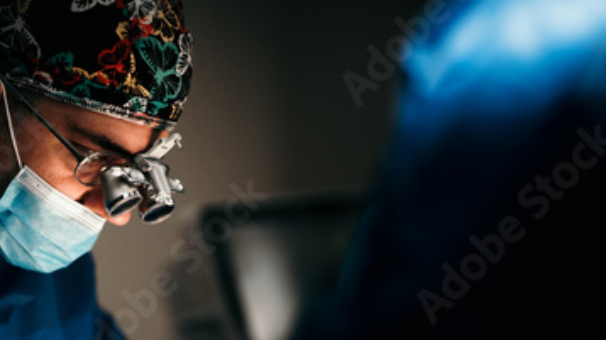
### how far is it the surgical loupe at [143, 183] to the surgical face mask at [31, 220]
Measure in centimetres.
11.5 centimetres

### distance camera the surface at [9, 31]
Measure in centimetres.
75.5 centimetres

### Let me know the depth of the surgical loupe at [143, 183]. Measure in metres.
0.760 metres

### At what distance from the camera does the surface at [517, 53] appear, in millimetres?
513 millimetres

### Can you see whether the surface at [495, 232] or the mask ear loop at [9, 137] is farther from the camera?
the mask ear loop at [9, 137]

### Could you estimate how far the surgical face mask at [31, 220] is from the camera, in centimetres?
80.6 centimetres

